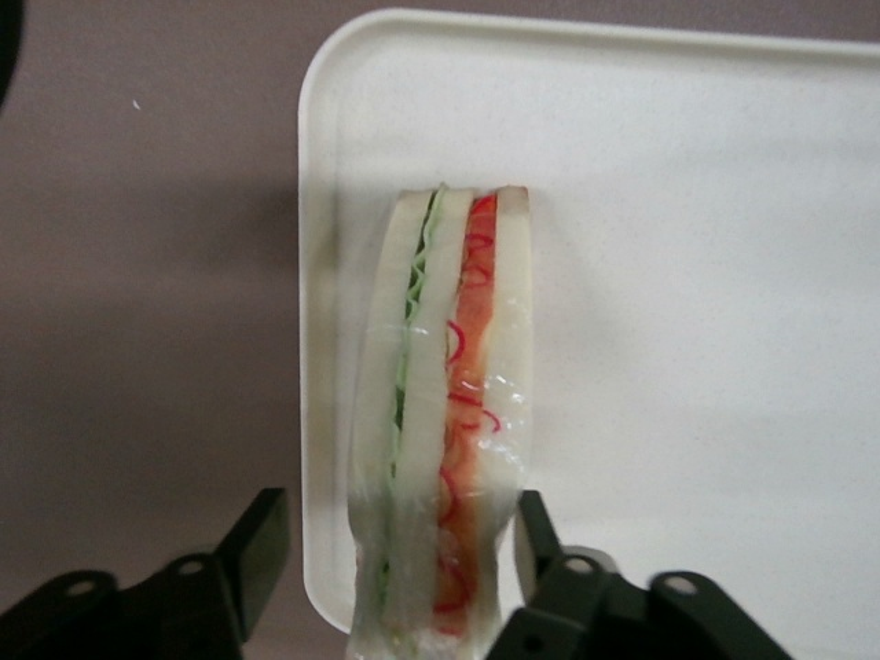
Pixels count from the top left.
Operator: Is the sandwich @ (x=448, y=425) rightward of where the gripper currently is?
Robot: Yep.
